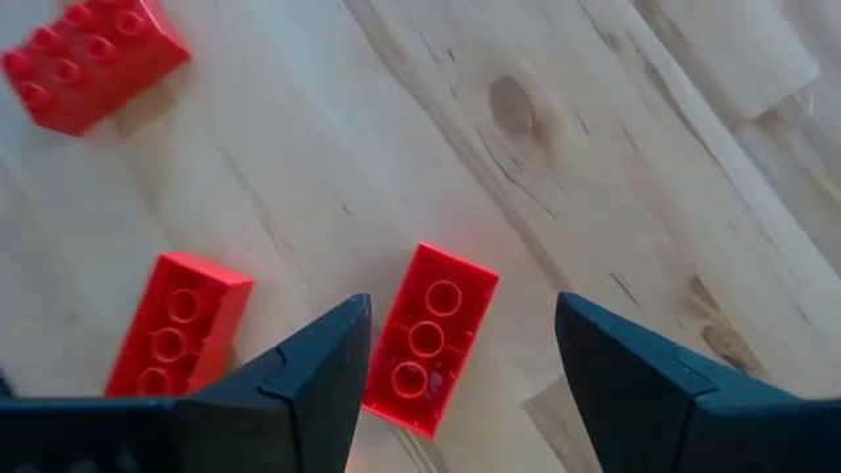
the red block at column 448, row 287 width (real): 31mm
real length of the red block at column 448, row 287: 63mm
the red studded plastic brick at column 174, row 354 observed depth: 162mm
